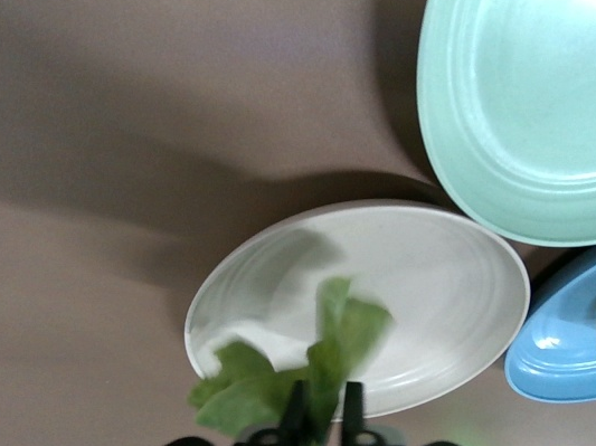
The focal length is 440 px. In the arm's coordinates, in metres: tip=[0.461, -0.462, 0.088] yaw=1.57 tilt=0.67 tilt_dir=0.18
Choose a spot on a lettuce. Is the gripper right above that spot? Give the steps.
Lettuce: pixel (292, 375)
Where the gripper would land: (311, 268)
Error right in the picture ≈ -0.012 m
Error up in the picture ≈ 0.008 m, ignoring height (the point only appears below the landing spot because of the viewpoint)
Picture right, in the arm's axes = (cos(yaw), sin(yaw)) = (cos(1.57), sin(1.57)) = (0.001, 1.000)
Picture up, in the arm's axes = (-sin(yaw), cos(yaw)) = (-1.000, 0.001)
Move = error right × picture right + error up × picture up = -0.012 × (0.001, 1.000) + 0.008 × (-1.000, 0.001) = (-0.008, -0.012) m
Goal = tip + move = (0.461, -0.462) + (-0.008, -0.012) = (0.453, -0.474) m
Length of the move = √((-0.008)² + (-0.012)²) = 0.014 m
Lined up (within 0.02 m)? 0.014 < 0.02, so yes
